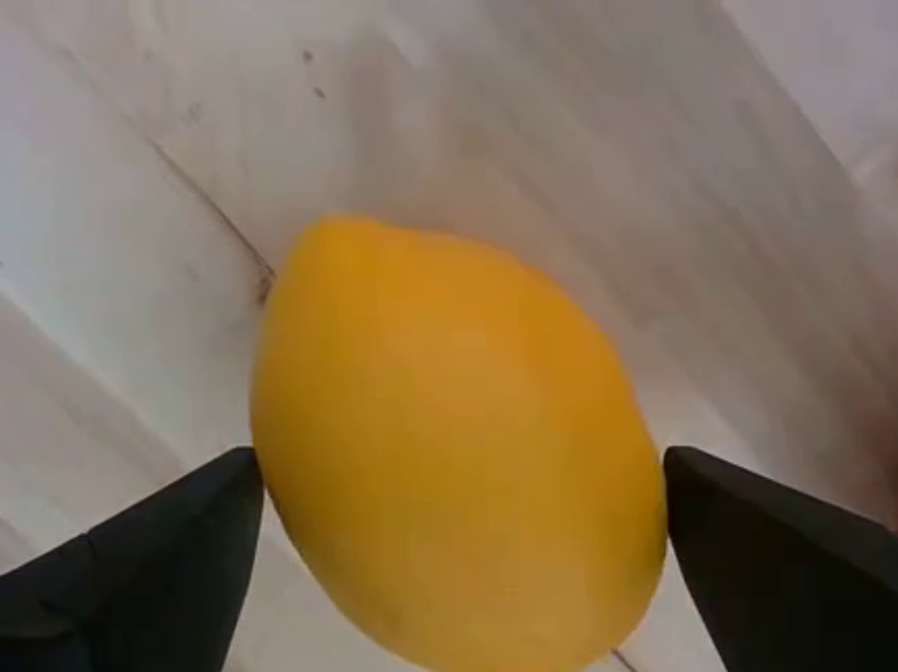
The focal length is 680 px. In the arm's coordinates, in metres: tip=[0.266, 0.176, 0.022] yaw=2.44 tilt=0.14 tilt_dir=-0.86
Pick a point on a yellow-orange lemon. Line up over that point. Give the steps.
Yellow-orange lemon: pixel (461, 449)
Spot straight below the gripper: (482, 483)
Gap right in the picture ≈ -0.002 m
Gap up in the picture ≈ 0.014 m
Picture right, in the arm's axes = (cos(yaw), sin(yaw)) = (cos(2.44), sin(2.44)) = (-0.764, 0.645)
Picture up, in the arm's axes = (-sin(yaw), cos(yaw)) = (-0.645, -0.764)
Move = gap right * picture right + gap up * picture up = -0.002 * (-0.764, 0.645) + 0.014 * (-0.645, -0.764) = (-0.008, -0.012) m
Target = tip + move = (0.266, 0.176) + (-0.008, -0.012) = (0.258, 0.164) m
Length of the move = sqrt((-0.008)^2 + (-0.012)^2) = 0.014 m
Lined up before moving (within 0.02 m)? 0.014 < 0.02, so yes
